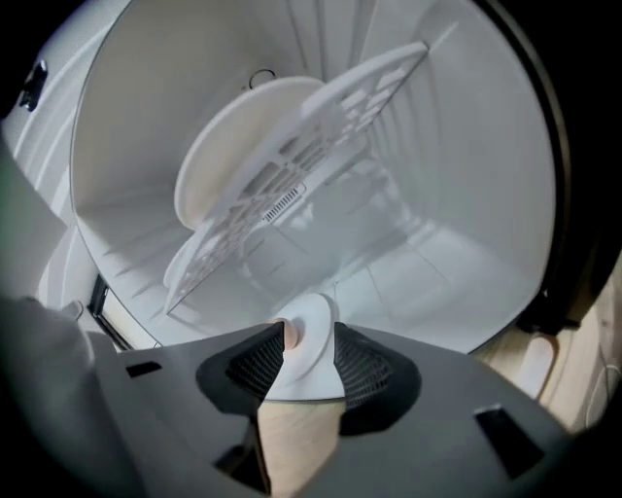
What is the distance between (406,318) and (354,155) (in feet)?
0.73

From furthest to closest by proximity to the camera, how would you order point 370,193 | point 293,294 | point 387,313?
point 293,294, point 370,193, point 387,313

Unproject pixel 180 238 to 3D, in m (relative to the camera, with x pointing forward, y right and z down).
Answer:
(0.224, -0.248, -0.023)

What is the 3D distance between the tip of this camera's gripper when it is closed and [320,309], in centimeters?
12.8

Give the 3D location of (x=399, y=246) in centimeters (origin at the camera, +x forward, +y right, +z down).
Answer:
(20.2, 13.4, -0.7)

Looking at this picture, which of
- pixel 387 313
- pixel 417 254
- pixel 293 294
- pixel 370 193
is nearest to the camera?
pixel 387 313

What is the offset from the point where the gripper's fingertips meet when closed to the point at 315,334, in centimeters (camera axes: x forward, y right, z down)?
(8.3, 1.3, 6.3)

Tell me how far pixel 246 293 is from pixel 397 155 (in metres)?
0.34

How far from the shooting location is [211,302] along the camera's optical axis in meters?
0.21

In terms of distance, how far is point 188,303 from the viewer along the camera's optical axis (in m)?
0.18

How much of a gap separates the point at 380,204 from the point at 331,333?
201mm

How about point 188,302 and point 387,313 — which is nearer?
point 387,313

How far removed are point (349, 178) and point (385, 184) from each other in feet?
0.19

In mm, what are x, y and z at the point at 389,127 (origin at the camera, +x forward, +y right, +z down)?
(117, 83, -130)

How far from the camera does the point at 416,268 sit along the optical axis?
0.15m

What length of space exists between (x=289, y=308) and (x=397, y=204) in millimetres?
274

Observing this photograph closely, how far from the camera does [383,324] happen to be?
0.436 feet

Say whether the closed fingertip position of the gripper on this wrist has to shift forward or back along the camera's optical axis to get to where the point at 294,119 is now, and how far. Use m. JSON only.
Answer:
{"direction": "back", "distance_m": 0.053}

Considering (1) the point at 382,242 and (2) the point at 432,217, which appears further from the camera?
(1) the point at 382,242

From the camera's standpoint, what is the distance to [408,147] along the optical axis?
0.11 meters

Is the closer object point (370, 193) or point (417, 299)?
point (417, 299)

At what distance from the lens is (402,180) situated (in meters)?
0.17

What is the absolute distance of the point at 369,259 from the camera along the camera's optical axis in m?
0.23

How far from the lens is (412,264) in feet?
0.53

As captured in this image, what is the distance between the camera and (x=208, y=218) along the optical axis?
7.8 centimetres

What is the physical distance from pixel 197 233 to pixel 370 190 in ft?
0.74

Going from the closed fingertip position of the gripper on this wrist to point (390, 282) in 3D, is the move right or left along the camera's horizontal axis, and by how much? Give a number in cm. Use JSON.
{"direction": "right", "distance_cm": 10.6}
